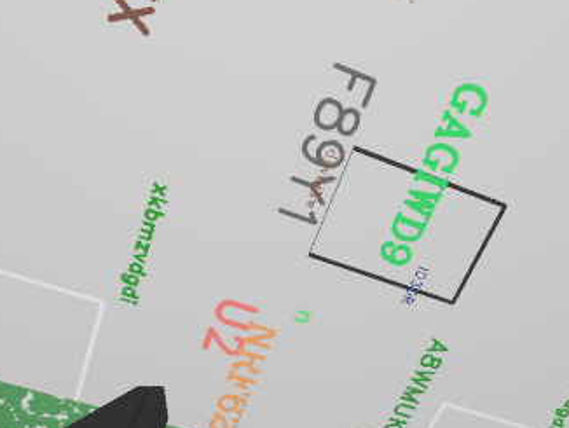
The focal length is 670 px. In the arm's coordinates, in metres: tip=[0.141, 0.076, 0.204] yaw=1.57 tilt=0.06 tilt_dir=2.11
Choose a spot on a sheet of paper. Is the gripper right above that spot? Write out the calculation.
Sheet of paper: at (313, 124)
Where the gripper would land: (336, 192)
Error right in the picture: about -0.007 m
Error up in the picture: about 0.021 m
Picture right, in the arm's axes = (cos(yaw), sin(yaw)) = (cos(1.57), sin(1.57)) = (0.001, 1.000)
Picture up, in the arm's axes = (-sin(yaw), cos(yaw)) = (-1.000, 0.001)
Move = error right * picture right + error up * picture up = -0.007 * (0.001, 1.000) + 0.021 * (-1.000, 0.001) = (-0.021, -0.007) m
New position = tip + move = (0.141, 0.076) + (-0.021, -0.007) = (0.120, 0.069) m
Length of the move = sqrt((-0.021)^2 + (-0.007)^2) = 0.022 m
Lined up (within 0.02 m)? 0.022 >= 0.02, so no
